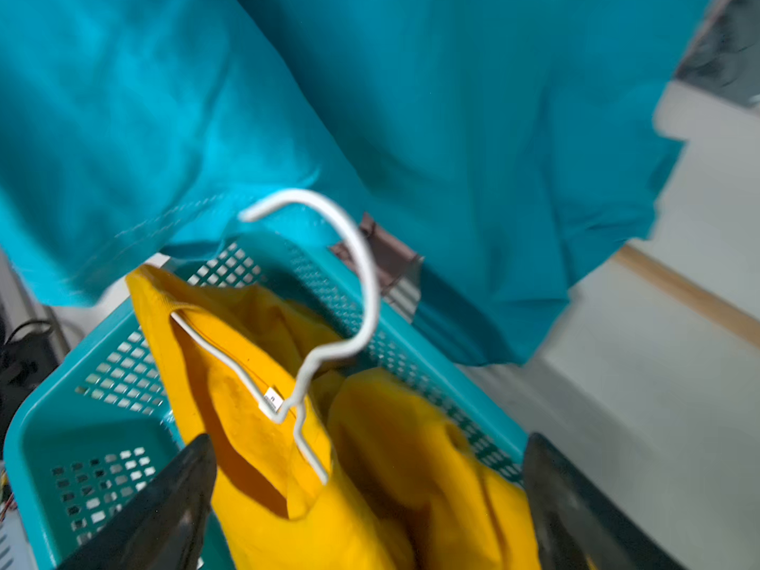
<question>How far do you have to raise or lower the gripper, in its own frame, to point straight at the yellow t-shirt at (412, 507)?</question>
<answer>13.2 cm down</answer>
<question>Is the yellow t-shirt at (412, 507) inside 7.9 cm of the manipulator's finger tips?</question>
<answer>no</answer>
